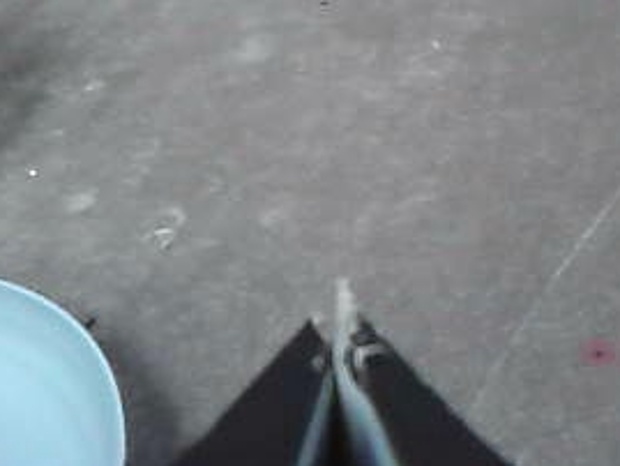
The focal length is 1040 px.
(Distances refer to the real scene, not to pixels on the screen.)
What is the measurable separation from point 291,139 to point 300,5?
127 mm

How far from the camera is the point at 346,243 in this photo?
0.357m

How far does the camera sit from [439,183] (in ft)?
1.237

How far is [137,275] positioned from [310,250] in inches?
2.35

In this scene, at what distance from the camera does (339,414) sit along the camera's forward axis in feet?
0.375

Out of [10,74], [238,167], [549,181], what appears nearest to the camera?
[549,181]

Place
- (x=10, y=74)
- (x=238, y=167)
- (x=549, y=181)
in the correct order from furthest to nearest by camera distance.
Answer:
(x=10, y=74), (x=238, y=167), (x=549, y=181)

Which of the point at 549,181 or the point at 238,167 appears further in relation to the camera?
the point at 238,167

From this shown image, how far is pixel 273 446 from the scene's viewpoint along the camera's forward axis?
0.096m

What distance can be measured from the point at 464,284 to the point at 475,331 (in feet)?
0.070

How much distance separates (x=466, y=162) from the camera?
38.5 cm

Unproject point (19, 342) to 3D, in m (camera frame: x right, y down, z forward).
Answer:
(-0.087, 0.032, 0.319)

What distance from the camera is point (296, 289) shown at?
342 millimetres

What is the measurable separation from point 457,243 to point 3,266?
0.526 ft

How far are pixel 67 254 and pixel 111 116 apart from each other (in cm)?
9.7

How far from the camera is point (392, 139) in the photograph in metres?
0.406

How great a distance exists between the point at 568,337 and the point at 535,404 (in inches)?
1.11

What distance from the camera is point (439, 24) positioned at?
48.2 cm

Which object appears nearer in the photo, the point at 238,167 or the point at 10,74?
the point at 238,167

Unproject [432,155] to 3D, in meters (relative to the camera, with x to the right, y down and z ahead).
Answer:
(0.047, -0.029, 0.393)

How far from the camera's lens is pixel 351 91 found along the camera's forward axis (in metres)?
0.442

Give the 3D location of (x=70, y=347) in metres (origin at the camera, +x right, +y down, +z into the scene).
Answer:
(-0.068, 0.032, 0.304)
